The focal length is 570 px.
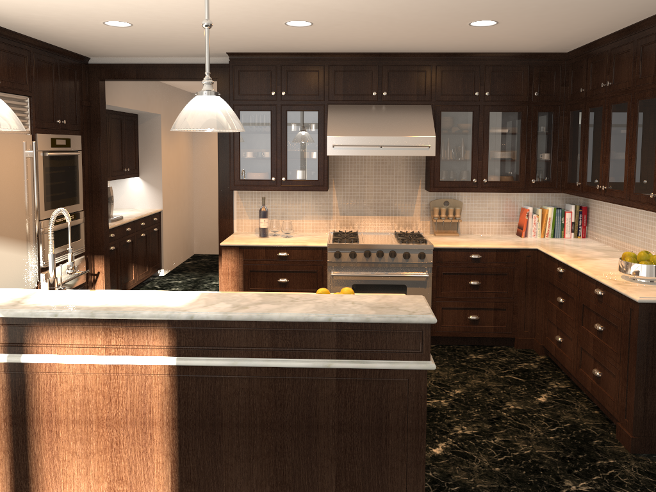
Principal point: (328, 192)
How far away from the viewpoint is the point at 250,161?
5201 millimetres

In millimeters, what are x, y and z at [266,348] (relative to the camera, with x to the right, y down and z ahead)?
(-241, 616, 2230)

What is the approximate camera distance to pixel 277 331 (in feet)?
7.33

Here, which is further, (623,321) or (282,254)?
(282,254)

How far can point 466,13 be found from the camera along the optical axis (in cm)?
359

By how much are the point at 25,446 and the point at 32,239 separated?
101 inches

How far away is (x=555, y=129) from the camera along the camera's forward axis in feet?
16.7

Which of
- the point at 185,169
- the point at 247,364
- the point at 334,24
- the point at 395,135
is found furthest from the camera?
the point at 185,169

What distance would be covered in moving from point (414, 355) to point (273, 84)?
11.3ft

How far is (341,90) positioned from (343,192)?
3.26 ft

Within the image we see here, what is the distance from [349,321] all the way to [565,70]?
3840 millimetres

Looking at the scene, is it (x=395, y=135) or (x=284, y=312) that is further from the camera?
(x=395, y=135)

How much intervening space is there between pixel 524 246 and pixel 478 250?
0.39m

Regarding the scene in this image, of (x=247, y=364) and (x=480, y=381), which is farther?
(x=480, y=381)

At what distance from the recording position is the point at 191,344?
2247 millimetres

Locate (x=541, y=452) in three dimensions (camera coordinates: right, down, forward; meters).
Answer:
(1.23, 1.49, 3.25)

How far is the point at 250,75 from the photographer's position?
202 inches

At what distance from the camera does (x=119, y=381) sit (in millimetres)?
2270

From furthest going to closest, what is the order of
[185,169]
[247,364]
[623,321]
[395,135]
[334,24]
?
[185,169] → [395,135] → [334,24] → [623,321] → [247,364]

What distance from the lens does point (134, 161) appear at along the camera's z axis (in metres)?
7.38

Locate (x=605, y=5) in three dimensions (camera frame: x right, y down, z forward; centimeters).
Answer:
(165, -111, 336)

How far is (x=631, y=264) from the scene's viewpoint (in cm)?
354

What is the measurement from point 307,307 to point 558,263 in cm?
282
